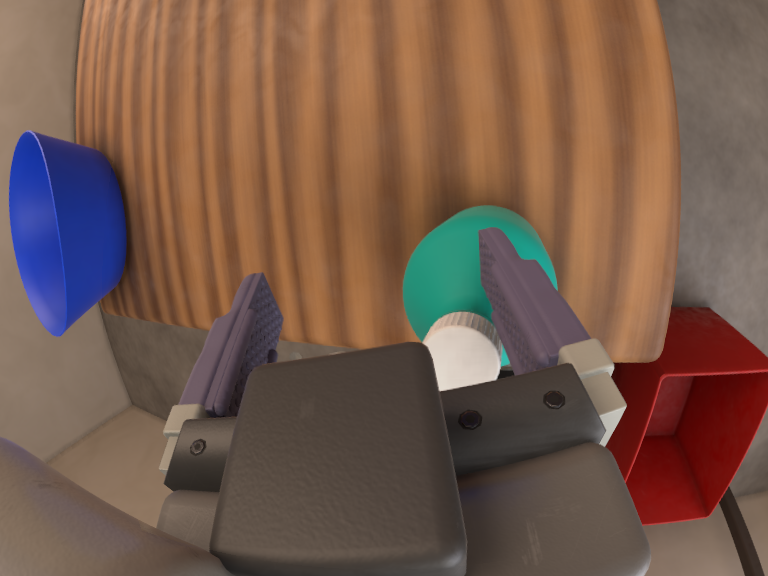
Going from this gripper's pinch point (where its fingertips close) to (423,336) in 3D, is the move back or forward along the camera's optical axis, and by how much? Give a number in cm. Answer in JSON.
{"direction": "forward", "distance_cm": 5.1}

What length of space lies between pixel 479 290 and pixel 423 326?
4.3 centimetres

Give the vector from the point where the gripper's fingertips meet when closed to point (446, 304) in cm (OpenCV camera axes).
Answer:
(3.5, 1.3, 1.4)

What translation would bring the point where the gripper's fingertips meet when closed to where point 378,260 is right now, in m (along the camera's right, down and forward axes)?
(-0.001, -0.021, 0.177)

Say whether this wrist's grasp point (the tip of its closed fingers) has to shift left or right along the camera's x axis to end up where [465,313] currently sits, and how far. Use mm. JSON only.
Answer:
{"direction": "right", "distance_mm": 39}

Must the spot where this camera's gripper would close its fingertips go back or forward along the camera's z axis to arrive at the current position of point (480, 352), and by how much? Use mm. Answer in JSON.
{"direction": "back", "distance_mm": 23}

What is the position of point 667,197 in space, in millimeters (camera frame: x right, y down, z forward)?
(238, -76, 228)

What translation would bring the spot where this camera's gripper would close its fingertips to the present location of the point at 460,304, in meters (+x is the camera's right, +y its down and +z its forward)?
(0.040, 0.013, 0.007)

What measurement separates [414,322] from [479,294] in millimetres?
57

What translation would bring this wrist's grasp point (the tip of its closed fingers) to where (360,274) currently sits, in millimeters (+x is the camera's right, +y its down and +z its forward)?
(-18, -8, 187)

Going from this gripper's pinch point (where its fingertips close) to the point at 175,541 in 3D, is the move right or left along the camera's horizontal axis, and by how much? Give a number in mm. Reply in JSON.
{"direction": "left", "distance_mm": 18}

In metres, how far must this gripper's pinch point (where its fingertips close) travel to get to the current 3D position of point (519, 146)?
0.19

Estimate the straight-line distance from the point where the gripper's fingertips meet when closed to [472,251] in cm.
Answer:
5.9

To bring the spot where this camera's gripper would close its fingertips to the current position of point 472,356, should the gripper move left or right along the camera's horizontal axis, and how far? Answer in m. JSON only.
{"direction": "right", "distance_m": 0.039}

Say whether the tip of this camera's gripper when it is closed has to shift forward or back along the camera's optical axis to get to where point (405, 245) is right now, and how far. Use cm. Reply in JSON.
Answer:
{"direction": "forward", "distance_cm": 16.3}

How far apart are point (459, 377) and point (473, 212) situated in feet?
0.41

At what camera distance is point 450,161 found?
28.6 centimetres

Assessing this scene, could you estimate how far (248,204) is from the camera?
367 mm

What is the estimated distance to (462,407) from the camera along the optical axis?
6.8 cm

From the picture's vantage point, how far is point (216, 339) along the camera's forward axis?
118mm
